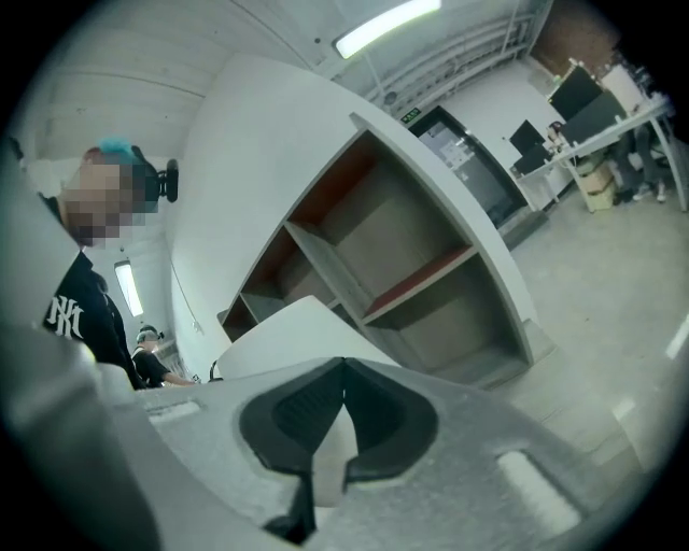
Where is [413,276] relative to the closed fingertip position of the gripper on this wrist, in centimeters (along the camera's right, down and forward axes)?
(15.6, -5.1, 22.8)

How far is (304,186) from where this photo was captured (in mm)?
446

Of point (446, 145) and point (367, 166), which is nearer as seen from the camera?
point (367, 166)

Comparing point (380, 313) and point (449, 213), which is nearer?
point (449, 213)

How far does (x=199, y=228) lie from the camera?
0.78 meters

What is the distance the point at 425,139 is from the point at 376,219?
3.25 metres

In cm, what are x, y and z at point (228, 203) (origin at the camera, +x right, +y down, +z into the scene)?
(-52.7, -32.3, 60.9)

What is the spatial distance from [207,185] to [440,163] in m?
1.08

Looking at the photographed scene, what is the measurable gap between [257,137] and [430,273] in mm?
755

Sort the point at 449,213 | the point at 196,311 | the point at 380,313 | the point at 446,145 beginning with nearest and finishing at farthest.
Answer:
the point at 449,213, the point at 380,313, the point at 196,311, the point at 446,145

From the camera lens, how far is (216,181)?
0.63m

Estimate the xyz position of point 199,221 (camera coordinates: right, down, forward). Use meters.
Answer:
(-0.881, -0.327, 0.762)

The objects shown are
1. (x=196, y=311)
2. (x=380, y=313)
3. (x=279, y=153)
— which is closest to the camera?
(x=380, y=313)

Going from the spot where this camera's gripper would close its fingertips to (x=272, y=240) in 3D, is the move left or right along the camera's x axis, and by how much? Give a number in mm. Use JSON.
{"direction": "left", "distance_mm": 160}

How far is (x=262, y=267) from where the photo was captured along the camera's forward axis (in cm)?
43.6

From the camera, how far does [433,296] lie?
354 millimetres

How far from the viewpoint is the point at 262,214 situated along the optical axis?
537mm

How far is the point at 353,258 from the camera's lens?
412 mm

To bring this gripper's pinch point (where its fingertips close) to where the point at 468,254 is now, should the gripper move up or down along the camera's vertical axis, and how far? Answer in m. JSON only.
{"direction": "up", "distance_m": 0.083}

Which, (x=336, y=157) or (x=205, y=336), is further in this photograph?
(x=205, y=336)

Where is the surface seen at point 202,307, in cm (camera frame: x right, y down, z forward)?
(-106.6, 24.3, 97.6)

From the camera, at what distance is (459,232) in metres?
0.25

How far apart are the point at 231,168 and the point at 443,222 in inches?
33.30

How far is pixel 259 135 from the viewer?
0.47m

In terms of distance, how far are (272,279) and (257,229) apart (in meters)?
0.20

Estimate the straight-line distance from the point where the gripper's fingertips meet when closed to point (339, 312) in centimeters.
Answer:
35.6

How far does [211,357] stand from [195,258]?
1006 mm
